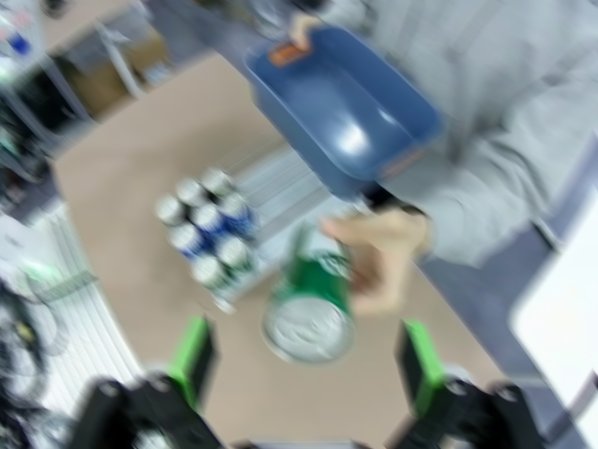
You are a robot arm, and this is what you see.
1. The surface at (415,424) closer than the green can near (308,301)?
yes
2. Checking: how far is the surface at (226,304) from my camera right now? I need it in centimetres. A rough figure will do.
68 cm from the camera.
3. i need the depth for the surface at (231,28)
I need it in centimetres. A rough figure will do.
219 cm.
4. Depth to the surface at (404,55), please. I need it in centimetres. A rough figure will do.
Close to 53 cm.
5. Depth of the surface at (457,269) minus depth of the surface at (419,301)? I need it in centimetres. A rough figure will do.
Looks like 94 cm.
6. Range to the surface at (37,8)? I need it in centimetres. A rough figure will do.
It's 139 cm away.
